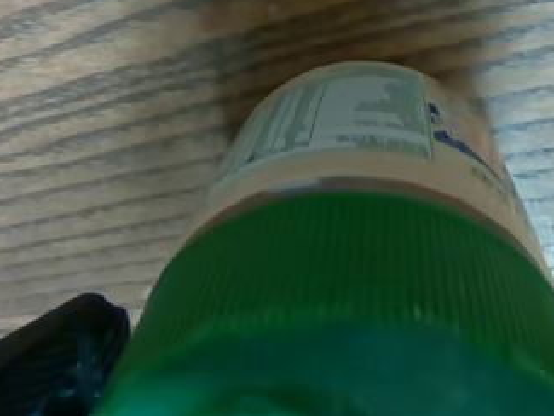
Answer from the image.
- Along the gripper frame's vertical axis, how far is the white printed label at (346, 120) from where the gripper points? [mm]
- up: 32 mm
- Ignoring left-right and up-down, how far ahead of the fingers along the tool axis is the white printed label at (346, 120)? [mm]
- 17 mm
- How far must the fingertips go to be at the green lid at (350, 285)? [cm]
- 3.8 cm
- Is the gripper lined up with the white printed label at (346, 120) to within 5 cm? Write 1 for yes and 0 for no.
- 1
